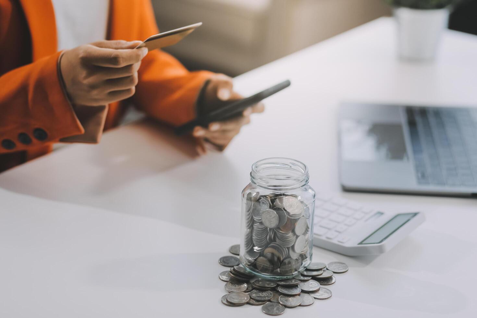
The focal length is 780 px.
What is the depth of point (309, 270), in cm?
80.6
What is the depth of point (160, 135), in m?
1.126
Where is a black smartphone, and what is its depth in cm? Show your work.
Location: (231, 108)
Endpoints: (176, 133), (289, 83)
Span in the image = √((289 - 176)² + (133 - 83)²) = 124 px
Actual span ≈ 16.2 cm
Distance from the camera = focal length × actual span / span in the image = 780 × 16.2 / 124 = 101.9 cm
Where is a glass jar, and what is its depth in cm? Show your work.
Location: (277, 219)
Endpoints: (273, 279), (281, 158)
Span in the image = √((281 - 273)² + (279 - 158)²) = 121 px
Actual span ≈ 12.4 cm
Distance from the camera = focal length × actual span / span in the image = 780 × 12.4 / 121 = 79.9 cm
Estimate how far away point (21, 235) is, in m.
0.853
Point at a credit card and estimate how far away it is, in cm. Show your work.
Location: (168, 37)
Endpoints: (136, 48), (201, 24)
Span in the image = √((201 - 136)² + (48 - 24)²) = 69 px
Actual span ≈ 7.4 cm
Distance from the camera = focal length × actual span / span in the image = 780 × 7.4 / 69 = 83.7 cm
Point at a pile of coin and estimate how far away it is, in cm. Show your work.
Location: (276, 289)
Endpoints: (225, 286), (347, 270)
Span in the image = √((347 - 225)² + (286 - 270)²) = 123 px
Actual span ≈ 12.4 cm
Distance from the camera = focal length × actual span / span in the image = 780 × 12.4 / 123 = 78.6 cm
